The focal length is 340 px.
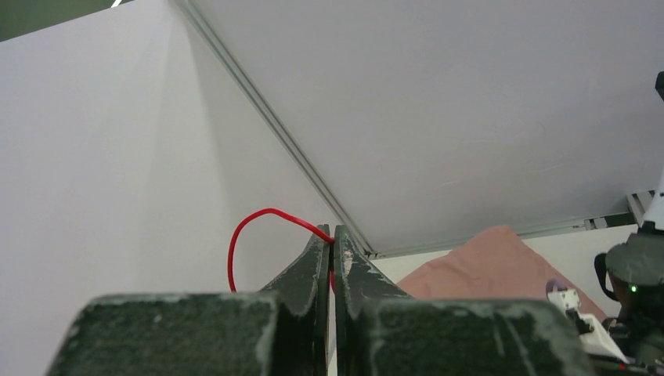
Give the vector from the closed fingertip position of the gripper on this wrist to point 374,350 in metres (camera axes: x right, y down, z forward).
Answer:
(0.005, -0.003, -0.117)

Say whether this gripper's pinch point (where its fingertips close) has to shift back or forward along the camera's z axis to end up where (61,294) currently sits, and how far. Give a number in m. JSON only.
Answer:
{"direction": "forward", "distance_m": 0.378}

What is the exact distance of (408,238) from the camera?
1.097 meters

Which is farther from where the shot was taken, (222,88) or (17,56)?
(222,88)

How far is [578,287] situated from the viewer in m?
0.683

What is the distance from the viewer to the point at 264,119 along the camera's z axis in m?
0.962

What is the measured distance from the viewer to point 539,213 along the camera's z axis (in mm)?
879

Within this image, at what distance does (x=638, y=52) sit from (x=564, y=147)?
21.6cm

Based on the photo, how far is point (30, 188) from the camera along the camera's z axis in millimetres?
531

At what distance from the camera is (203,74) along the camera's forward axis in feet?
2.755

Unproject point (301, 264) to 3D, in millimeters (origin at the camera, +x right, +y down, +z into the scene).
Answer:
(-11, 22, 99)

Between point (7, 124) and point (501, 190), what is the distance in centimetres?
101.3

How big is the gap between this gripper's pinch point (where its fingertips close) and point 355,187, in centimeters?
89.1

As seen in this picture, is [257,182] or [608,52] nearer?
[608,52]

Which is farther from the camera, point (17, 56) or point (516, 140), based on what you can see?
point (516, 140)

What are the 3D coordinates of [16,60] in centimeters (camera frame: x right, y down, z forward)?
(-53.1, -21.3, 55.7)

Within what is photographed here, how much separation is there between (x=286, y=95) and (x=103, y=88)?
1.365 ft

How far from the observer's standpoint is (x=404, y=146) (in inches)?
35.07

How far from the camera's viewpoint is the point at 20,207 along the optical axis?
1.694 ft

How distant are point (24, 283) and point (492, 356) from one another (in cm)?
68.1

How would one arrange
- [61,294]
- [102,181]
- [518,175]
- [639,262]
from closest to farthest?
1. [639,262]
2. [61,294]
3. [102,181]
4. [518,175]

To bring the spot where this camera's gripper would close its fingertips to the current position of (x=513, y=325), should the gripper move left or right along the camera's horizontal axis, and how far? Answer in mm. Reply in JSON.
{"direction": "right", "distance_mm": 18}

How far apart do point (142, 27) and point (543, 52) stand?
2.772 ft

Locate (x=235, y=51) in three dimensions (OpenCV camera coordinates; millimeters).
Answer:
(-267, -360, 880)

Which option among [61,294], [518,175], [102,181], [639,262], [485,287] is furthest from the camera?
[518,175]

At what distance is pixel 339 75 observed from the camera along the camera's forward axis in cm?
82.6

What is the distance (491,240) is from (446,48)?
1.595 ft
